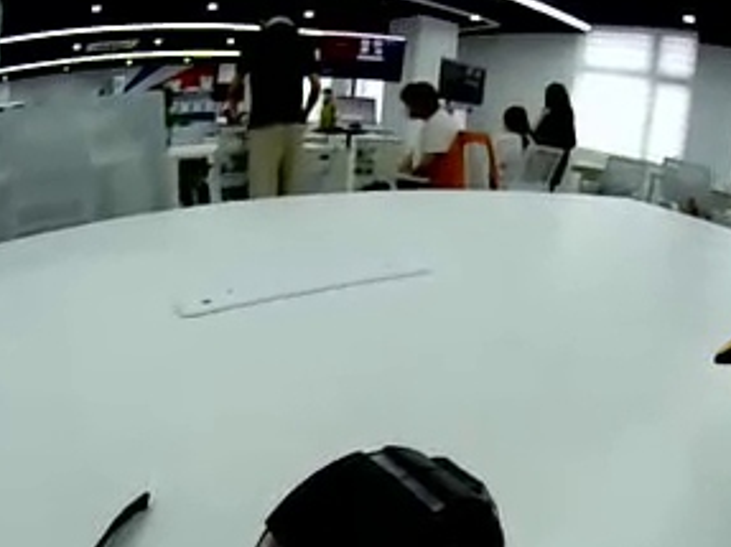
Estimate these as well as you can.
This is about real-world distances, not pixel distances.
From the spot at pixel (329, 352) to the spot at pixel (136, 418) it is 15.8 cm.
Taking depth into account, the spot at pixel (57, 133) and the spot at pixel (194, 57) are 588.7 cm apart.
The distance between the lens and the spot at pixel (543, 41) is 627.1 cm.
